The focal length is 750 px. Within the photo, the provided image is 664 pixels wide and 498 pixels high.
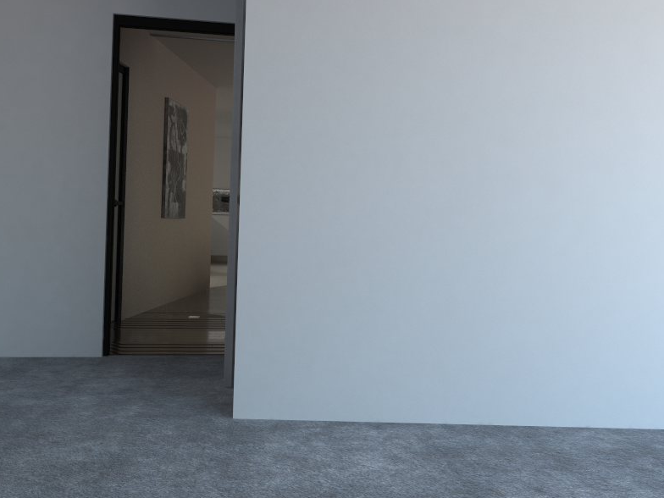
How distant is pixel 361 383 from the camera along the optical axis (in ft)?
10.7

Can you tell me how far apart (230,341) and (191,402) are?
0.42m

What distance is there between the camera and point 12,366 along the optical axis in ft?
14.3

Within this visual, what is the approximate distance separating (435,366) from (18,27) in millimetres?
3241

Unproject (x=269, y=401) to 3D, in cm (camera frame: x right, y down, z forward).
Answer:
(-27, 66, 328)

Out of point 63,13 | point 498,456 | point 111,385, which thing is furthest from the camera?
point 63,13

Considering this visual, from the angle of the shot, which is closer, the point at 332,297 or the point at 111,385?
the point at 332,297

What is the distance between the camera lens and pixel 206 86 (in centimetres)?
892

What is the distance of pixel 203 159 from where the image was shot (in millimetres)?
8937

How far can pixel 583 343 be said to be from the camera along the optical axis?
126 inches

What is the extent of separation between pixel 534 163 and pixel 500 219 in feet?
0.96

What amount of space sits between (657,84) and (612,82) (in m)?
0.20

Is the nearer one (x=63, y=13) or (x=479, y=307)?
(x=479, y=307)

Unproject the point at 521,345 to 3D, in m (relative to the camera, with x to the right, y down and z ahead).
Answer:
(0.83, 0.42, 3.21)

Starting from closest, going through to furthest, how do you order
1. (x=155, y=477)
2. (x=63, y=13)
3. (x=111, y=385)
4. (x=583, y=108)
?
(x=155, y=477) → (x=583, y=108) → (x=111, y=385) → (x=63, y=13)

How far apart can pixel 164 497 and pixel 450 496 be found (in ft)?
2.90

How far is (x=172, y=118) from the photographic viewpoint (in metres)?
7.47

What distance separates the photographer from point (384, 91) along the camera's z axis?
10.5ft

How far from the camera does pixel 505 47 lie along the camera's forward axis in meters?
3.17

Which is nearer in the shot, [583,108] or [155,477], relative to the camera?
[155,477]

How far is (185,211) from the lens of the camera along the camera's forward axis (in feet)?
26.5

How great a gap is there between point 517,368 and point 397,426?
575 mm

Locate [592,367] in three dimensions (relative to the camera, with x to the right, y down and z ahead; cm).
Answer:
(114, 52, 319)
